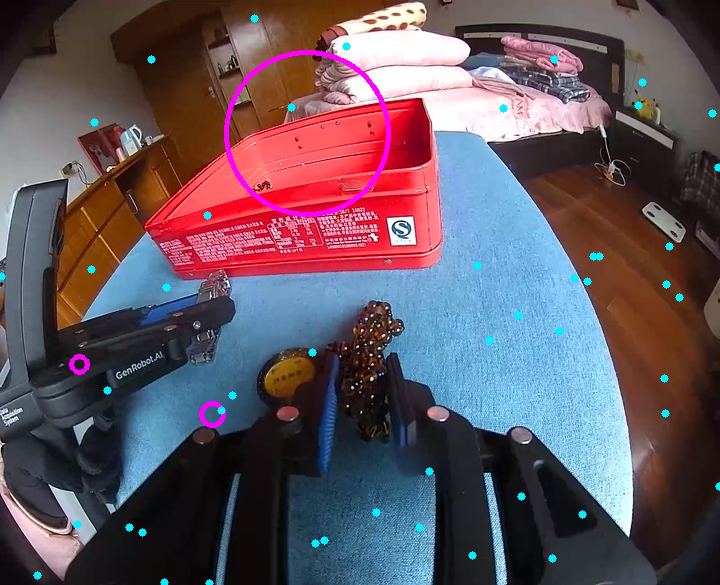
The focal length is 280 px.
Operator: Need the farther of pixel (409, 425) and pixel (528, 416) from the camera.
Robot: Pixel (528, 416).
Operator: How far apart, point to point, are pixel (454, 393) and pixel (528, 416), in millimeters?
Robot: Approximately 37 millimetres.
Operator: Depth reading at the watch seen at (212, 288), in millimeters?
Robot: Approximately 178 millimetres.
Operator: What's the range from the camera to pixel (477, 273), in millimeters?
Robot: Approximately 160 millimetres.
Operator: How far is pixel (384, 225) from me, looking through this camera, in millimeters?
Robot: Approximately 152 millimetres.
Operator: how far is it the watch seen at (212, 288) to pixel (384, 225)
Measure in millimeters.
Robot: Approximately 127 millimetres.
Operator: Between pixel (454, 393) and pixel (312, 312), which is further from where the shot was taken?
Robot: Pixel (312, 312).
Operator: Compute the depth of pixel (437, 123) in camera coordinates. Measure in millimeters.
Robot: Approximately 813 millimetres.
